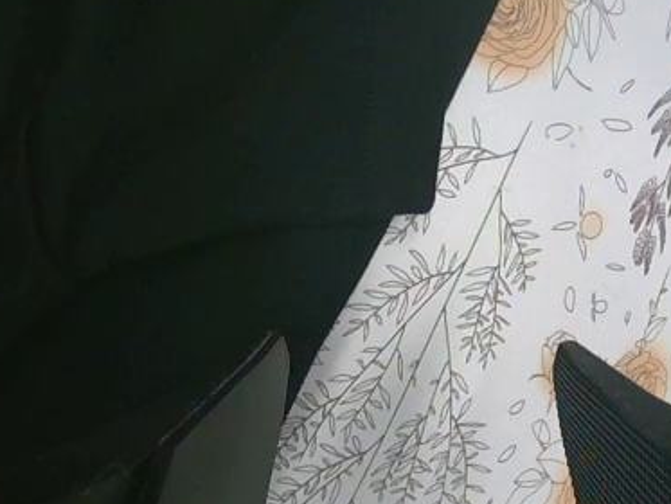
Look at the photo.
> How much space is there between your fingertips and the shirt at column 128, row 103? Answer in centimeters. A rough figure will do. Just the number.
8
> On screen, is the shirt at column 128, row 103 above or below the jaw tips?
above
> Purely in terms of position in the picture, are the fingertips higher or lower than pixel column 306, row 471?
higher
